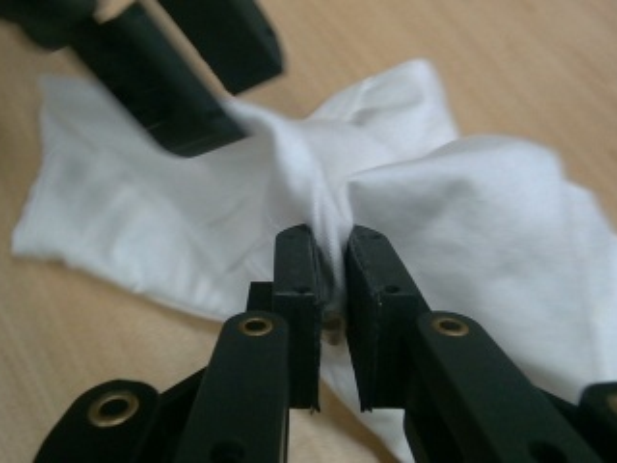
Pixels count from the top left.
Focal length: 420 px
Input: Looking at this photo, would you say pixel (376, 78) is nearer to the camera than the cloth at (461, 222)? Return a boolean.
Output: False
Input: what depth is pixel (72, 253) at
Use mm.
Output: ~142 mm
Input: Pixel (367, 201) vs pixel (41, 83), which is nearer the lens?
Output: Pixel (367, 201)
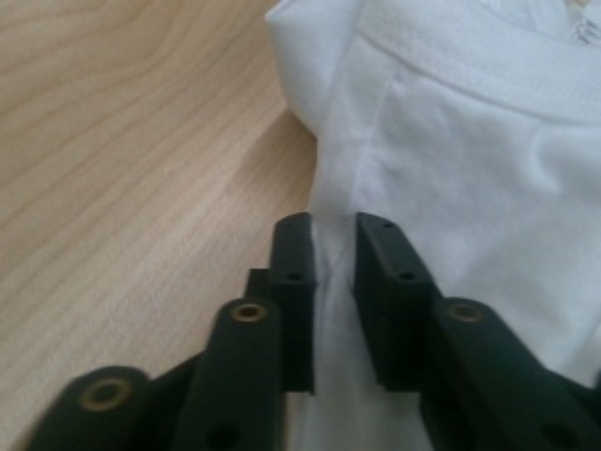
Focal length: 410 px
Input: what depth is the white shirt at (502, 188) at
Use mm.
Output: ~118 mm
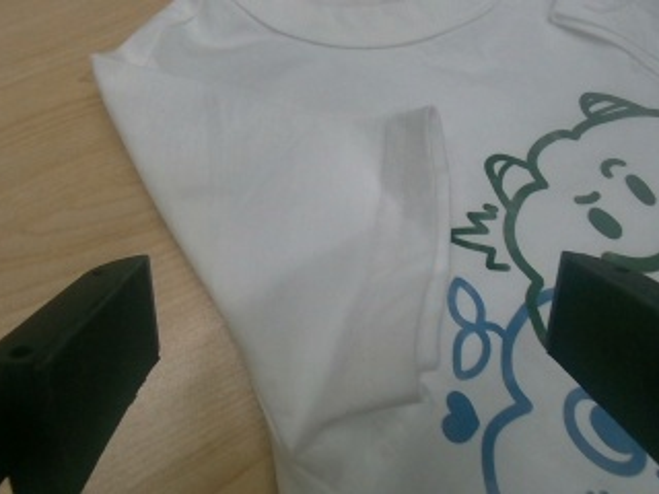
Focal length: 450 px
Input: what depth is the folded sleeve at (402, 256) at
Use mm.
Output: ~156 mm
